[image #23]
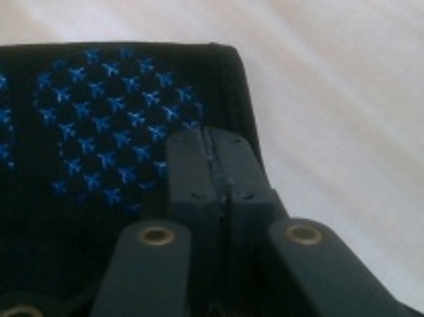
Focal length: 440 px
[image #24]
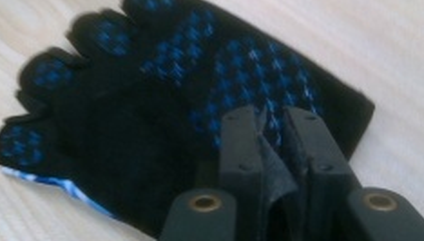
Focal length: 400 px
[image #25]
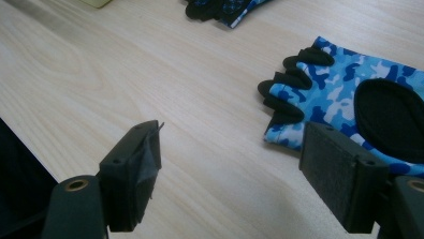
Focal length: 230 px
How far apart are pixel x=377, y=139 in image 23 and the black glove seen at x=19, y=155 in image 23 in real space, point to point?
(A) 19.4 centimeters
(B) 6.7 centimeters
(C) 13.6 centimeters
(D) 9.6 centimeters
D
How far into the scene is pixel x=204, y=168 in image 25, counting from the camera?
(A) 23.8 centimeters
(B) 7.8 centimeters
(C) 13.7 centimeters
C
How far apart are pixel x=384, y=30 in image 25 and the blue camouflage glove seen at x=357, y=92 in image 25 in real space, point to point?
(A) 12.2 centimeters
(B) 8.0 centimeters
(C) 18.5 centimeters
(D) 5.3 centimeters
B
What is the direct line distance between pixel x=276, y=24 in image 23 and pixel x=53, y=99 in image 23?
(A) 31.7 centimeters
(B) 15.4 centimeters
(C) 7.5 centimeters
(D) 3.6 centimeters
C
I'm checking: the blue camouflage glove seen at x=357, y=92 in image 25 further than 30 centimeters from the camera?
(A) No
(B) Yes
A
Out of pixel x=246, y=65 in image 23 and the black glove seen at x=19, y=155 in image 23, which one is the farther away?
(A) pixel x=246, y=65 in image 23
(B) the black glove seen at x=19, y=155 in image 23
A
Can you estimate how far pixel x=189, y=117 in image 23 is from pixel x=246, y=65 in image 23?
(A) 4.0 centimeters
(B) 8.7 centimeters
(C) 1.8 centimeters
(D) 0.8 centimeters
A
